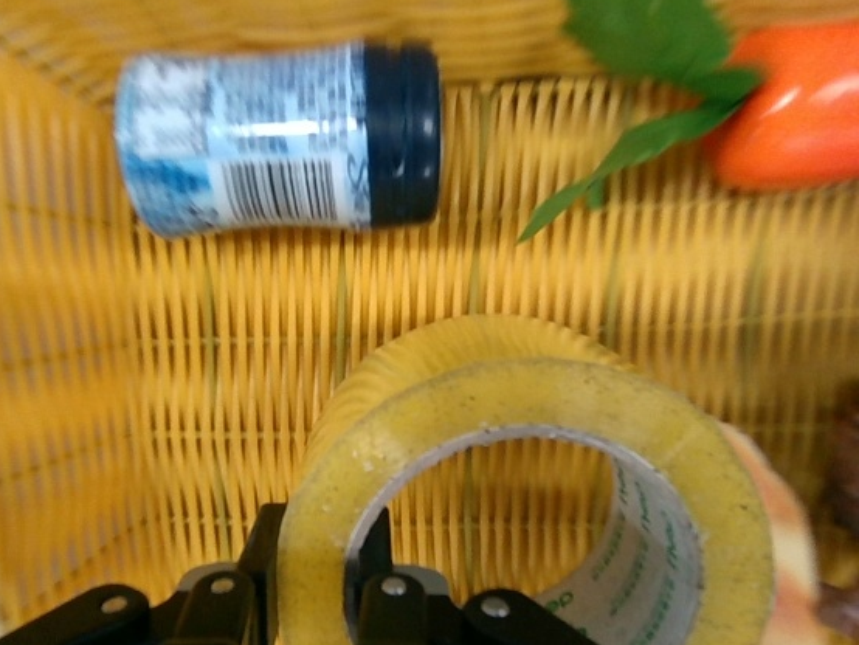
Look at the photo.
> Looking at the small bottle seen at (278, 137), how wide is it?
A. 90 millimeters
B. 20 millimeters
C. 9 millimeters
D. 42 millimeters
D.
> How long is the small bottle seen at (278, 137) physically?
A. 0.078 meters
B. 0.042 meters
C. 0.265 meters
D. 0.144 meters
A.
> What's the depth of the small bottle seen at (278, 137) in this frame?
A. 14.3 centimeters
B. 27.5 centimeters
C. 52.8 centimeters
A.
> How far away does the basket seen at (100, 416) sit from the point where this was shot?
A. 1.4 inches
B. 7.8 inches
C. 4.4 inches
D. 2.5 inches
B.
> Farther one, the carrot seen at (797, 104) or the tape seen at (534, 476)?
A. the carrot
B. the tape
B.
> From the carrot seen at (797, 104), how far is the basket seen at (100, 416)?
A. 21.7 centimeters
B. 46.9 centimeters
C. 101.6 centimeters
A.
